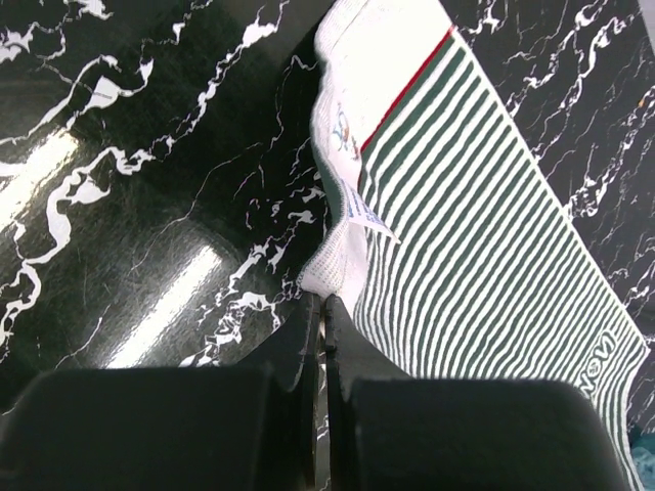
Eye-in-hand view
* **closest to lens, point <550, 117> or point <71, 466>:** point <71, 466>
* **point <296, 41> to point <400, 288> straight line (cm):** 23
* **point <288, 126> depth estimate (cm):** 30
